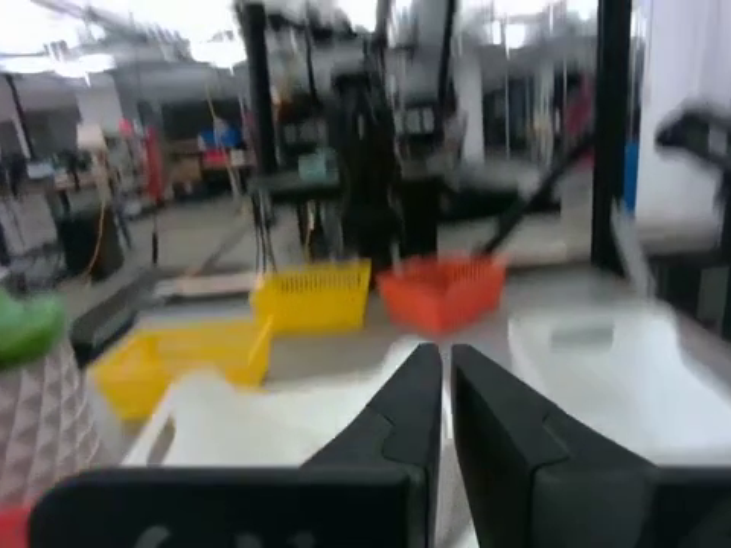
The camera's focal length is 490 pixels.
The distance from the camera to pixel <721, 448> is thirty-two centimetres.
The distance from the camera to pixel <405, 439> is six centimetres.
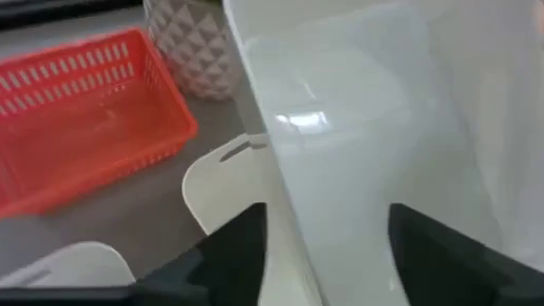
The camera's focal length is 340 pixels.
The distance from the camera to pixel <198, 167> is twenty-eight centimetres.
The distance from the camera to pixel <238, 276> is seven centimetres.
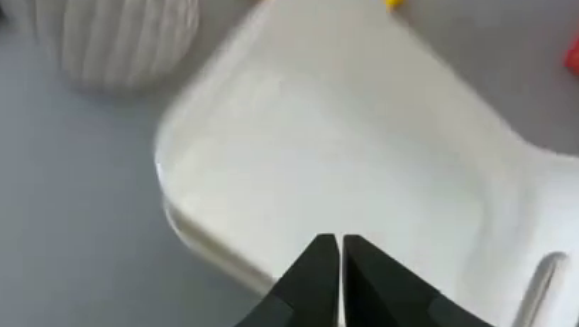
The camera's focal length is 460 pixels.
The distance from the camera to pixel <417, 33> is forty-one centimetres.
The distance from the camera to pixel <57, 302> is thirty-one centimetres.
